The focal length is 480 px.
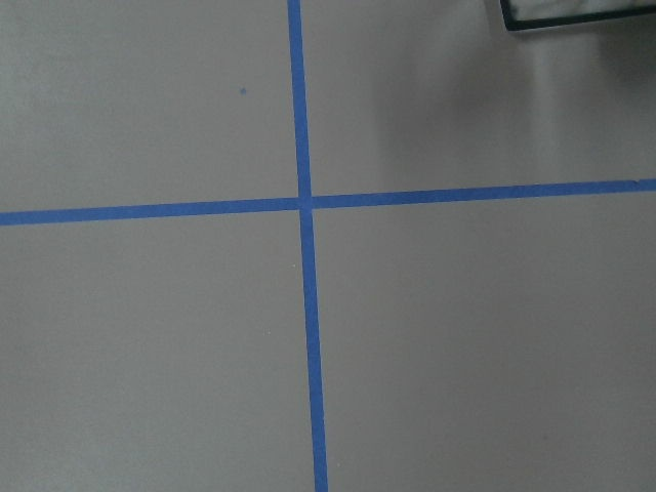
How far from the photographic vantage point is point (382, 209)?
1.248 ft

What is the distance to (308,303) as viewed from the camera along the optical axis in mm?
376

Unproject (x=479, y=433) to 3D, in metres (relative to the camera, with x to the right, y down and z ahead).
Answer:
(0.120, 0.147, 0.376)

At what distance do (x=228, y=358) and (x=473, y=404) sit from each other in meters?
0.197

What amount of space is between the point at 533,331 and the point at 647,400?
0.356 ft

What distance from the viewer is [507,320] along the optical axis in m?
0.380

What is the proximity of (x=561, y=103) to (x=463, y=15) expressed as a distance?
0.107 metres

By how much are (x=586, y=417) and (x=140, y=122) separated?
1.398 ft

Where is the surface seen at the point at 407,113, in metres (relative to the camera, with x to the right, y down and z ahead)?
(0.064, -0.109, 0.384)

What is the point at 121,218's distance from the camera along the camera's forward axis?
0.373 meters

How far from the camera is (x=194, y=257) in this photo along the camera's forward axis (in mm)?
374

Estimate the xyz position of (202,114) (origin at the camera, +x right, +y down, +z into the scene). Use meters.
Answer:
(-0.100, -0.106, 0.378)

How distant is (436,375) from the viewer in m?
0.377

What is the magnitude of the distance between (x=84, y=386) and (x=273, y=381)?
14.6cm

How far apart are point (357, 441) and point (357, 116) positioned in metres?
0.258

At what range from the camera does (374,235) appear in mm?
379

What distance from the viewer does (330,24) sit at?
15.16 inches

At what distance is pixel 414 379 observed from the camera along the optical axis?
0.376 metres
